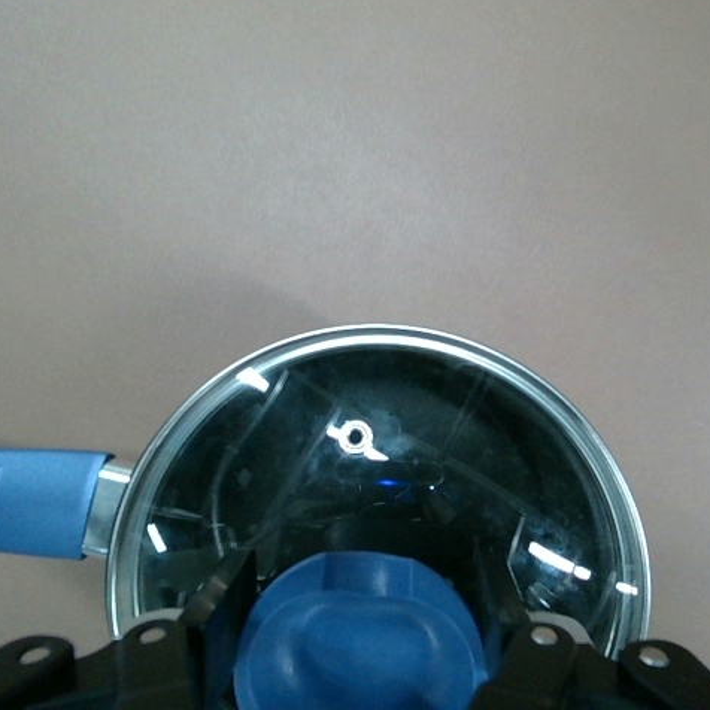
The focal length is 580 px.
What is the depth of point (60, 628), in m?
0.271
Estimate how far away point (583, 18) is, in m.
0.262
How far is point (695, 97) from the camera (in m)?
0.265
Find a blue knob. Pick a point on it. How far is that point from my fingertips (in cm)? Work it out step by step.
Where the fingertips would meet: at (365, 577), depth: about 16.4 cm
Blue knob: at (363, 649), depth: about 12.4 cm
Ahead = object depth - fingertip depth = 12.4 - 16.4 = -4.0 cm
Right of the fingertips: about 0.2 cm
Down from the fingertips: about 0.0 cm
Straight-line distance = sqrt(ahead^2 + right^2 + down^2) = sqrt((-4.0)^2 + 0.2^2 + 0.0^2) = 4.0 cm
